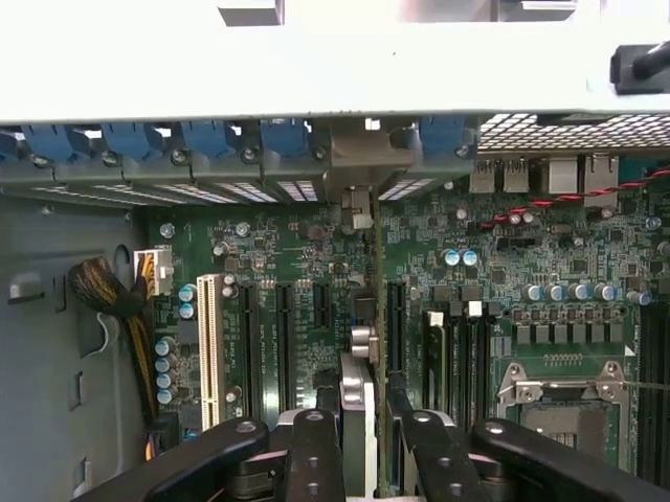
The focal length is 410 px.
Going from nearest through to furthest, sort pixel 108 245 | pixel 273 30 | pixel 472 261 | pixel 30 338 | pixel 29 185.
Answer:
pixel 273 30 < pixel 29 185 < pixel 30 338 < pixel 108 245 < pixel 472 261

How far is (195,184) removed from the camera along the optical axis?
13.0 centimetres

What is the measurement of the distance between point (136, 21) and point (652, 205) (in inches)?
10.43

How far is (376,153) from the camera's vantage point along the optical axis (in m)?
0.112

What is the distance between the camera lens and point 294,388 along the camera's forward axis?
232 mm

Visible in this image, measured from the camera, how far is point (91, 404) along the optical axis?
0.184m

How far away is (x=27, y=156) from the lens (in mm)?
116

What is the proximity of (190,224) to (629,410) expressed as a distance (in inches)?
10.66

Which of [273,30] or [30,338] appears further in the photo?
[30,338]

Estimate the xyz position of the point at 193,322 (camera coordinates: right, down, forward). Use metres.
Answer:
(-0.077, 0.036, 0.225)

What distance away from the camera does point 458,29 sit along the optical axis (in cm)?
7.7

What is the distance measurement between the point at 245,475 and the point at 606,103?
0.354ft

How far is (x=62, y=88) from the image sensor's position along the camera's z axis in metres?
0.076

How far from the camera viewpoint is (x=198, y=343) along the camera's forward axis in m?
0.230

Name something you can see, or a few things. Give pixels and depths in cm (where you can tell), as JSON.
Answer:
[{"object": "motherboard", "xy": [314, 261], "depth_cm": 22.9}, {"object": "gpu", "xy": [359, 391]}]

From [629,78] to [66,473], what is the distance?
22.3cm

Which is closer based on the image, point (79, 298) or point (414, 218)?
point (79, 298)

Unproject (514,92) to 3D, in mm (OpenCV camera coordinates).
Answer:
(34, -31, 78)
